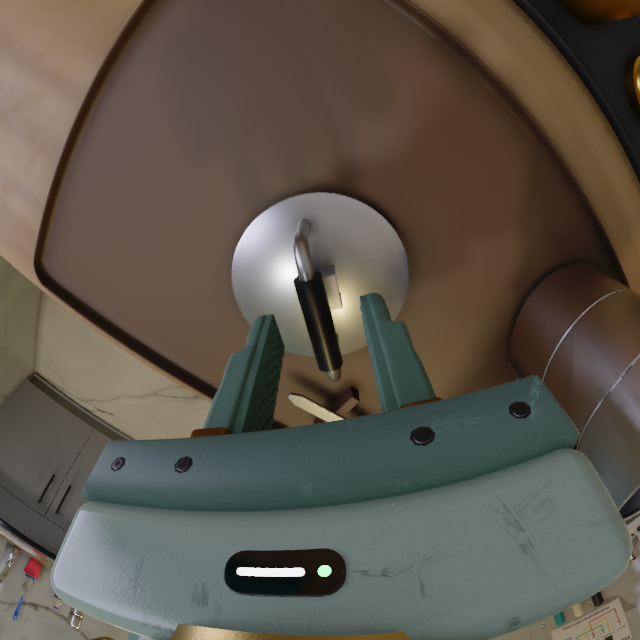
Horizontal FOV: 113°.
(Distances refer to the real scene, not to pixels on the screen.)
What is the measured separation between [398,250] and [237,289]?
0.332ft

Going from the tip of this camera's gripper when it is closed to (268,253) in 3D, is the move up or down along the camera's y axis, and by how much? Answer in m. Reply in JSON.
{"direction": "up", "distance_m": 0.040}

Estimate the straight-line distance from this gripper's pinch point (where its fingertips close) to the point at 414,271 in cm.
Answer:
8.3

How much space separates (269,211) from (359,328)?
0.306 ft

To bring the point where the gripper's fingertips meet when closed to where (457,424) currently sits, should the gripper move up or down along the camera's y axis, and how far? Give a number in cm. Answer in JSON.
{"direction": "down", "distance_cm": 1.9}

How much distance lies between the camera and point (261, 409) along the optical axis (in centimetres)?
10.4

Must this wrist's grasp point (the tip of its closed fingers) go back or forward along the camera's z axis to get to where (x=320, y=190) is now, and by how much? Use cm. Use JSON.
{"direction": "forward", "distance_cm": 2.4}

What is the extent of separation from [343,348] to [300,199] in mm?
102

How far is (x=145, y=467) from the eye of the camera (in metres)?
0.062

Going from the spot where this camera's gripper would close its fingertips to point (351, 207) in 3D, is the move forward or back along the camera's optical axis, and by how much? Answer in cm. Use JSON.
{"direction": "forward", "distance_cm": 2.0}

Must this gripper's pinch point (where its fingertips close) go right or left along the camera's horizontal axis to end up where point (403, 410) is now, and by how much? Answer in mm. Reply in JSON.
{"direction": "right", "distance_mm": 17}

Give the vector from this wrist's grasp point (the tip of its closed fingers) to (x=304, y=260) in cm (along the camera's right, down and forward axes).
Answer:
(-0.7, -2.6, -1.7)

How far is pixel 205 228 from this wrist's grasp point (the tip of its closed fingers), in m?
0.098

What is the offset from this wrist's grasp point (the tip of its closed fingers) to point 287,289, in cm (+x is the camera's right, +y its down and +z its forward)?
(-2.0, -2.0, 4.5)

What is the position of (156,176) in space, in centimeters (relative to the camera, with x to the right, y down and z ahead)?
(-10.1, -8.9, 16.9)

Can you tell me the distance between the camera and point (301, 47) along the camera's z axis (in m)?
0.135

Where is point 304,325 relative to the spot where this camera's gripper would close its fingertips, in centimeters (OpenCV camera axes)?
(-1.0, 0.2, 5.7)

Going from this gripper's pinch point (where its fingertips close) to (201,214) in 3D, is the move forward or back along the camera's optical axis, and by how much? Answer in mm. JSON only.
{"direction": "forward", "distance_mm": 30}

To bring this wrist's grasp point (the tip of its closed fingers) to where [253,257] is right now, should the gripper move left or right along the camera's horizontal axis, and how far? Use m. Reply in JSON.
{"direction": "left", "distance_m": 0.040}

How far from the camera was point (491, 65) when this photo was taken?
13.6 cm
